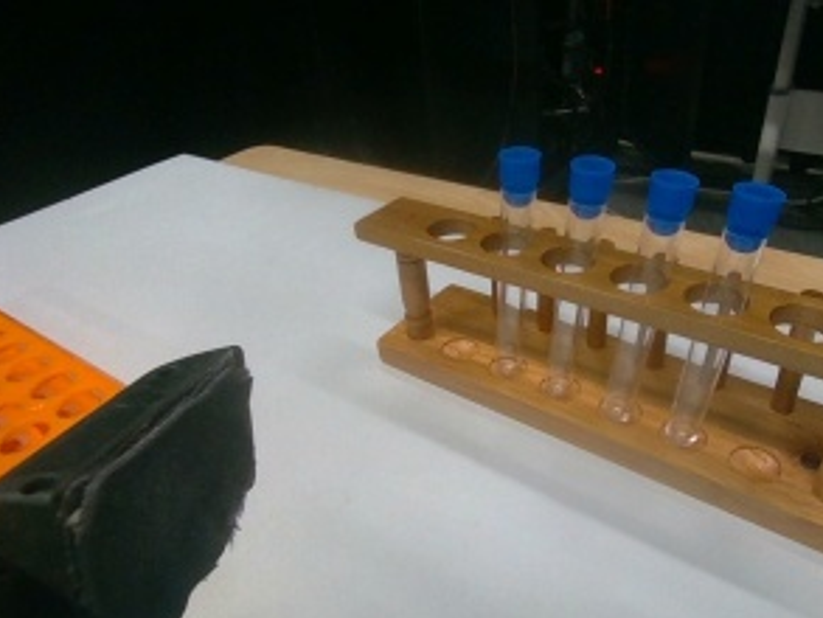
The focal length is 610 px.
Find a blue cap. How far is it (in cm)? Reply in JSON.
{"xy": [672, 183], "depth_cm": 21.0}
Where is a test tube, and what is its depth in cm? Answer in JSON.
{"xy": [756, 203], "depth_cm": 19.4}
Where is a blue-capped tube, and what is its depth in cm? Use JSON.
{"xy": [591, 169], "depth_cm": 22.2}
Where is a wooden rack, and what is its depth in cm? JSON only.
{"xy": [765, 470], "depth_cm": 24.5}
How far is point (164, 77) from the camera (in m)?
1.241
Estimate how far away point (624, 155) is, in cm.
216.9
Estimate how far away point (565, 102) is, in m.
1.865
